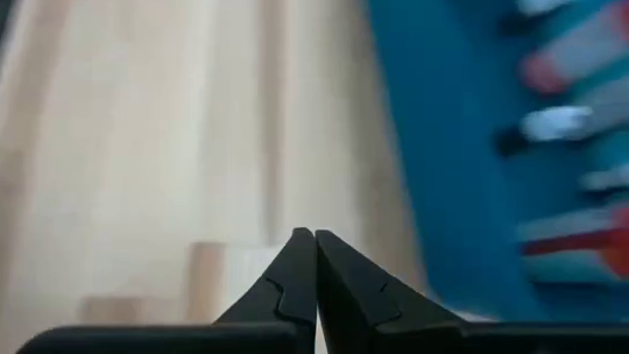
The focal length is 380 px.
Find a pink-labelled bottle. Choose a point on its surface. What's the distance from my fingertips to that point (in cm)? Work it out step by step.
Where the fingertips would meet: pixel (313, 242), depth ≈ 10.9 cm
Pink-labelled bottle: pixel (608, 36), depth ≈ 23.7 cm
Forward = object depth − fingertip depth = 23.7 − 10.9 = 12.8 cm
Right of the fingertips ≈ 20.0 cm
Down from the fingertips ≈ -10.8 cm
Total distance = √(forward² + right² + down²) = √(12.8² + 20.0² + (-10.8)²) = 26.1 cm
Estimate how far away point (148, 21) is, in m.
0.21
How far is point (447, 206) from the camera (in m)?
0.17
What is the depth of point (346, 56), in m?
0.24
